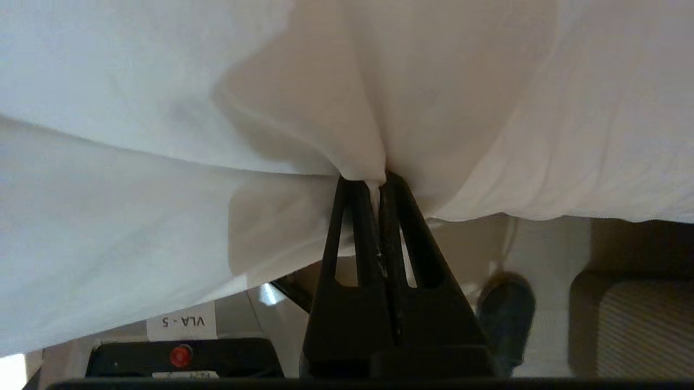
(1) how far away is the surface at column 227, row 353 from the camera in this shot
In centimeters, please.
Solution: 50.8 centimeters
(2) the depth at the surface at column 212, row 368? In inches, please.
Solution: 19.8 inches
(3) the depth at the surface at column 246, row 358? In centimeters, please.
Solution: 50.4 centimeters
